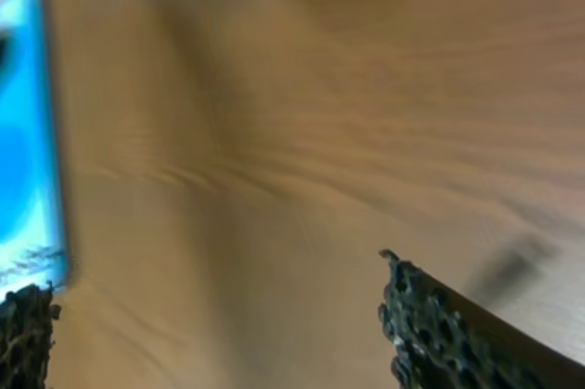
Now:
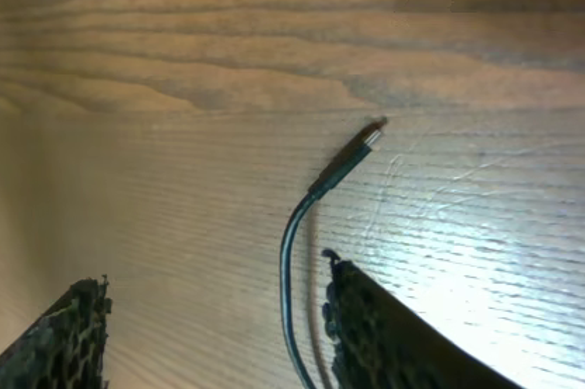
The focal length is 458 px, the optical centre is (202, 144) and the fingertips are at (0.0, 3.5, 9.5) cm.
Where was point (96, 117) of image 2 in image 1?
[283, 203]
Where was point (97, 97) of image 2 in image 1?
[284, 188]
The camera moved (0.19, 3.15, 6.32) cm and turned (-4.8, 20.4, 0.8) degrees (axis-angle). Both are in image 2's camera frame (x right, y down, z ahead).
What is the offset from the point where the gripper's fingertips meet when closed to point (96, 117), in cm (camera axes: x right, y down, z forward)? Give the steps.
In image 1: (283, 203)
Lens distortion: small
Without the rotation = (283, 203) rotated by (4.8, -20.4, -0.8) degrees = (119, 164)
Parallax in y = 164 - 117 = 47 px
Pixels from centre = 164 - 144 = 20 px
Depth = (focal length · move down - pixels from centre · move ahead) / parallax = (458 · 3.15 - 20 · 6.32) / 47 = (1442.7 - 126.4) / 47 = 1316.3 / 47 = 28.0 cm
Right of the camera = (x - centre x) · depth / focal length = (96 - 202) · 28.0 / 458 = -6.5 cm
Down from the camera = (y - centre y) · depth / focal length = (117 - 144) · 28.0 / 458 = -1.7 cm
From the fingertips = (right, down, depth) - fingertips = (-6.5, -1.7, 28.0) - (0.0, 3.5, 9.5) = (-6.5, -5.2, 18.5) cm
If I closed now, would that point be between the fingertips? no
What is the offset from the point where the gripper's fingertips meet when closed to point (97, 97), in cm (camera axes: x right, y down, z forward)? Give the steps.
In image 1: (284, 188)
Lens distortion: small
Without the rotation = (284, 188) rotated by (4.8, -20.4, -0.8) degrees = (119, 149)
Parallax in y = 149 - 97 = 52 px
Pixels from centre = 149 - 144 = 5 px
Depth = (focal length · move down - pixels from centre · move ahead) / parallax = (458 · 3.15 - 5 · 6.32) / 52 = (1442.7 - 31.6) / 52 = 1411.1 / 52 = 27.1 cm
Right of the camera = (x - centre x) · depth / focal length = (97 - 202) · 27.1 / 458 = -6.2 cm
Down from the camera = (y - centre y) · depth / focal length = (97 - 144) · 27.1 / 458 = -2.8 cm
From the fingertips = (right, down, depth) - fingertips = (-6.2, -2.8, 27.1) - (0.0, 3.5, 9.5) = (-6.2, -6.3, 17.6) cm
If I closed now, would that point be between the fingertips? no
